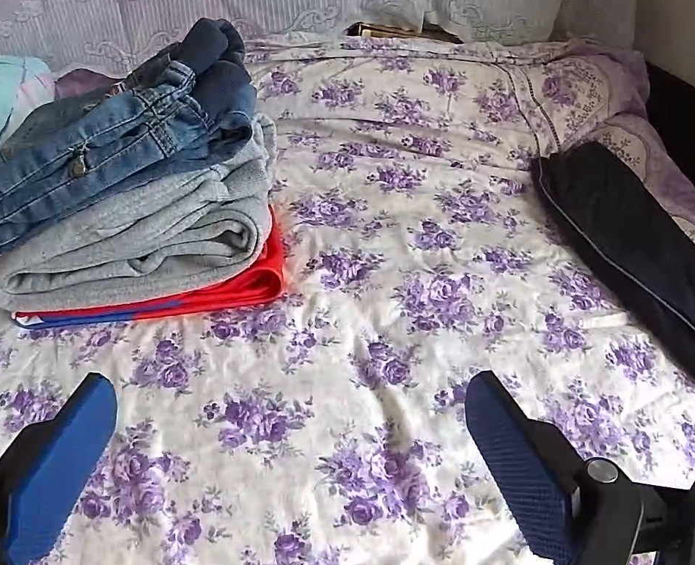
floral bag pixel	no floral bag visible
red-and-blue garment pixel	<160, 307>
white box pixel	not in frame
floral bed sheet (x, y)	<363, 303>
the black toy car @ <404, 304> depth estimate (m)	not in this picture
